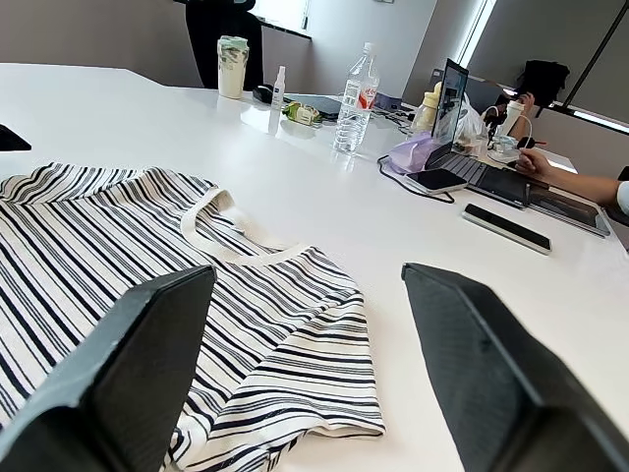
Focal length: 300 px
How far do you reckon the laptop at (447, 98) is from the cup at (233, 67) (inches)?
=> About 24.5 in, straight-line.
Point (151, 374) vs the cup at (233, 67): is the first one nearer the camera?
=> Yep.
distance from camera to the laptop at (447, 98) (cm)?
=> Around 82.0 cm.
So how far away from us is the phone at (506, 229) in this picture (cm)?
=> It's 55.9 cm away.
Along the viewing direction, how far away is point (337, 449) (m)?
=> Roughly 0.207 m.
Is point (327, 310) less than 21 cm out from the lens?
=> Nope.
